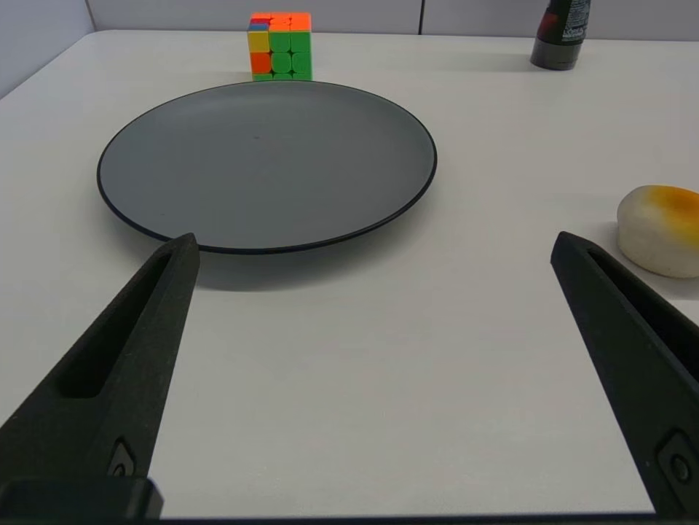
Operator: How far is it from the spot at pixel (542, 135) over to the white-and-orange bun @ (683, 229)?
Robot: ~16.8 cm
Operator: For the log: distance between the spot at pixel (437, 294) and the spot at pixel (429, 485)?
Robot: Roughly 10.2 cm.
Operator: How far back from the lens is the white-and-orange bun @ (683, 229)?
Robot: 24.7 cm, roughly.
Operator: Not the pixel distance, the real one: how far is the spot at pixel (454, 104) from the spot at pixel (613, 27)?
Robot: I'd say 30.7 cm.
